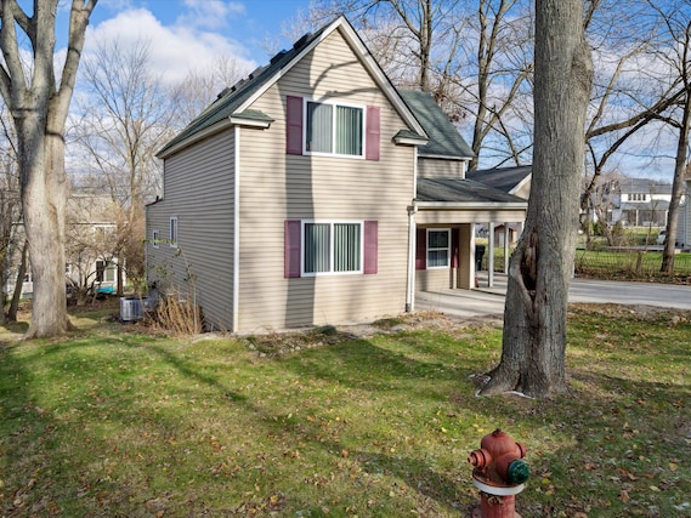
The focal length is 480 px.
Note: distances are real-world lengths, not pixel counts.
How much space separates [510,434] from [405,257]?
24.9 ft

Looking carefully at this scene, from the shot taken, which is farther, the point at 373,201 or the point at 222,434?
the point at 373,201

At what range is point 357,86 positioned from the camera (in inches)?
446

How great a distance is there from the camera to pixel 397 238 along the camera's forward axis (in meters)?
12.2

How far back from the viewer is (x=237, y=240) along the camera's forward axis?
1005 centimetres

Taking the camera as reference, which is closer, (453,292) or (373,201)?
(373,201)

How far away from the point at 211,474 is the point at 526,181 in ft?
55.4

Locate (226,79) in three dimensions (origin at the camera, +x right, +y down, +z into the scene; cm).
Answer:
(-839, -1267, 3368)

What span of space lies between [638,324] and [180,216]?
12467mm

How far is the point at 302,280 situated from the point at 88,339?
182 inches

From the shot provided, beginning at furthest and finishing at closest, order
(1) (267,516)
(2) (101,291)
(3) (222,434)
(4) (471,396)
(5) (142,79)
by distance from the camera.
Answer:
(5) (142,79) > (2) (101,291) > (4) (471,396) > (3) (222,434) > (1) (267,516)

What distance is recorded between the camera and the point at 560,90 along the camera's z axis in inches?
228

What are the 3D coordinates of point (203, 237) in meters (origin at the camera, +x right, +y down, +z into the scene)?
(-3.63, -0.56, 12.21)

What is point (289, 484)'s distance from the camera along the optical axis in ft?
13.3

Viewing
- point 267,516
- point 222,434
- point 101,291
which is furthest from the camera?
point 101,291

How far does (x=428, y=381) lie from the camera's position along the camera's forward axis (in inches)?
266

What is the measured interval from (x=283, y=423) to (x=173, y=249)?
36.4 feet

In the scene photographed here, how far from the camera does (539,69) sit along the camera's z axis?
5.95 metres

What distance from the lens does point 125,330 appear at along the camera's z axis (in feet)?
37.4

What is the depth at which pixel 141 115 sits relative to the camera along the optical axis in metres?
31.0

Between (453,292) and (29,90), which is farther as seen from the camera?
(453,292)

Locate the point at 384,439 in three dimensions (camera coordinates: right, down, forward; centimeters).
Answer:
(40, 186, 491)

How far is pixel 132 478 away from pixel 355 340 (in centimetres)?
567
